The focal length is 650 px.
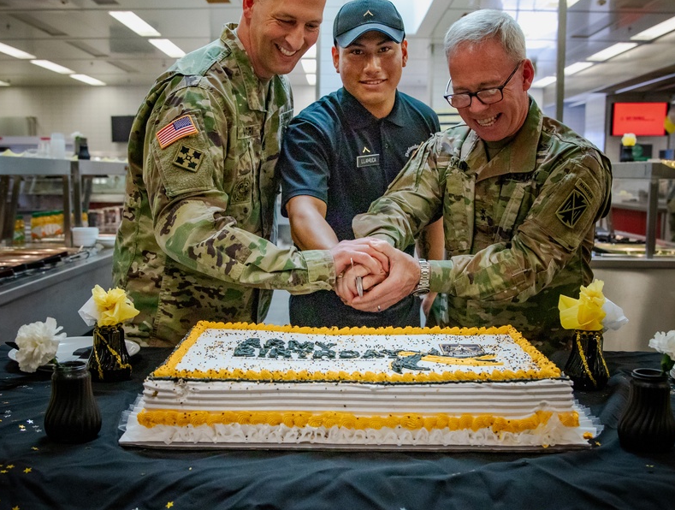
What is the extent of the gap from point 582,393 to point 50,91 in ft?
55.0

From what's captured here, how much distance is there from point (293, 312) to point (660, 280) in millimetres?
2932

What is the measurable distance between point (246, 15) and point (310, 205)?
0.63 m

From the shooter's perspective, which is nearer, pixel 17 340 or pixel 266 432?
pixel 266 432

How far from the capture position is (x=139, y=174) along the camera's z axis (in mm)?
2076

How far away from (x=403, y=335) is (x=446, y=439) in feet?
1.51

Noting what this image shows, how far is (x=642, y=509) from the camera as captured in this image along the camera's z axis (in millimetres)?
1041

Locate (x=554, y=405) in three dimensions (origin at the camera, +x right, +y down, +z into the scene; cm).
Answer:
(43, 30, 127)

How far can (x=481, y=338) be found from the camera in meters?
1.67

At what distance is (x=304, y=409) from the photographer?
1268 mm

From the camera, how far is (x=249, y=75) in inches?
81.8

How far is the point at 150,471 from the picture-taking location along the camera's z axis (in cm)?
113

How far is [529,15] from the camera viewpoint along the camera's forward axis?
9098mm

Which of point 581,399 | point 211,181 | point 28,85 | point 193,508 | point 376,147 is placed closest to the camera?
point 193,508

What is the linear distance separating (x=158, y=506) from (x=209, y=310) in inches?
42.8

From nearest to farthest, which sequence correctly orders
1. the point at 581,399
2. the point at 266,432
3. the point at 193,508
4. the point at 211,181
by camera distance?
1. the point at 193,508
2. the point at 266,432
3. the point at 581,399
4. the point at 211,181

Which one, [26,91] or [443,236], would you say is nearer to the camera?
[443,236]

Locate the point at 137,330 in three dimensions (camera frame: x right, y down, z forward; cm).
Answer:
(-63, 24, 207)

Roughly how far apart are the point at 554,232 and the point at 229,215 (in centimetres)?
98

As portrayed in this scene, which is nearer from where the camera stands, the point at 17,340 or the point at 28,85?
the point at 17,340

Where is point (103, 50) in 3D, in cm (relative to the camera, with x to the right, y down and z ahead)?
(-407, -356, 1144)

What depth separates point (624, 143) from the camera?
5.62m

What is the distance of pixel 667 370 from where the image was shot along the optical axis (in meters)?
1.37
